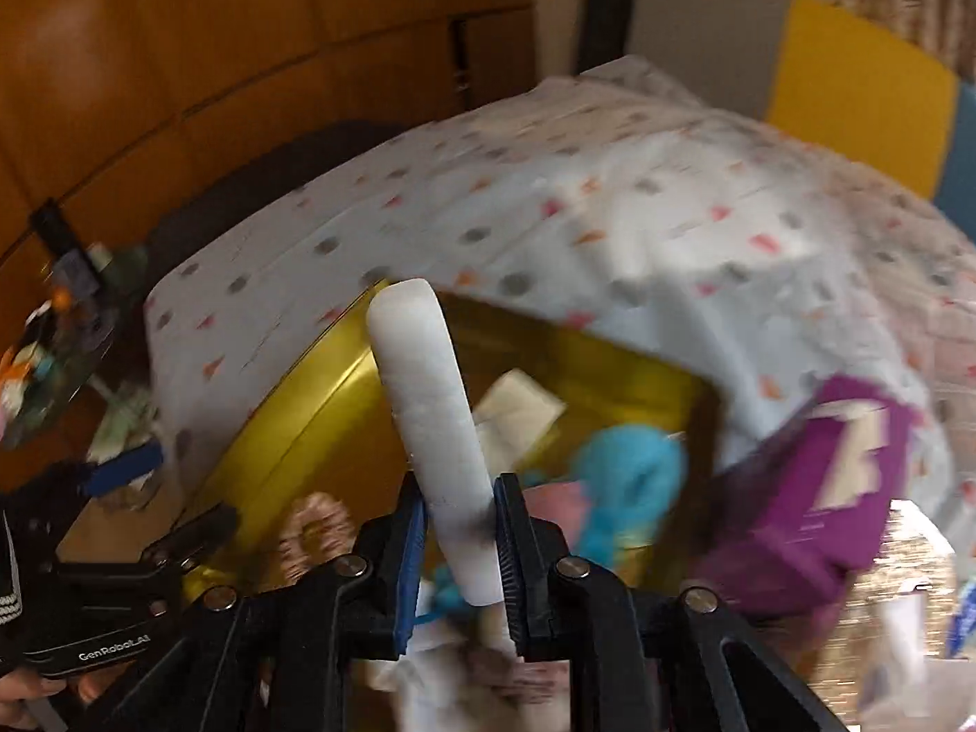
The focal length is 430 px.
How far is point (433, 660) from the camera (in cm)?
17.2
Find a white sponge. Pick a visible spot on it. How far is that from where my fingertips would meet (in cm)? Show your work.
Where the fingertips would meet: at (463, 487), depth ≈ 12.9 cm
White sponge: at (431, 434), depth ≈ 9.9 cm
Ahead = object depth − fingertip depth = 9.9 − 12.9 = -3.0 cm
Right of the fingertips ≈ -0.8 cm
Down from the fingertips ≈ -2.1 cm
Straight-line distance = √(ahead² + right² + down²) = √((-3.0)² + (-0.8)² + (-2.1)²) = 3.7 cm
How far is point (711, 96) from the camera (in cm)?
64.1
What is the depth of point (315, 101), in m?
0.854
